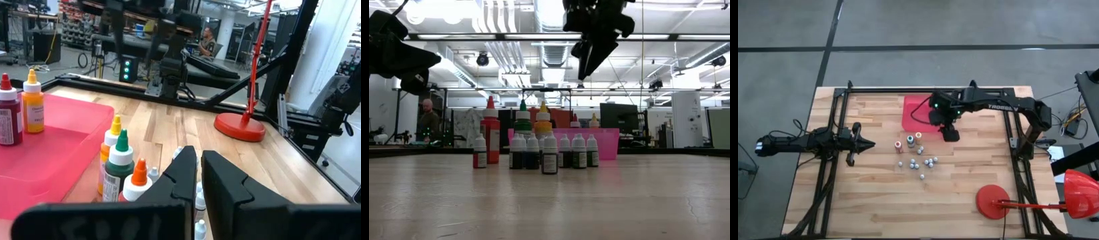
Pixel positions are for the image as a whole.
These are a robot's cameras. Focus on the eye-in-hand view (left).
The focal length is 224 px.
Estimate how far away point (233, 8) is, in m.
4.069
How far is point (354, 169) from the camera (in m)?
2.251
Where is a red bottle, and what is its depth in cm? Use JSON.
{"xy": [5, 110], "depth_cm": 36.9}
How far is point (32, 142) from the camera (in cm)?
41.8
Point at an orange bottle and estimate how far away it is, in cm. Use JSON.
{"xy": [32, 101], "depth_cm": 41.9}
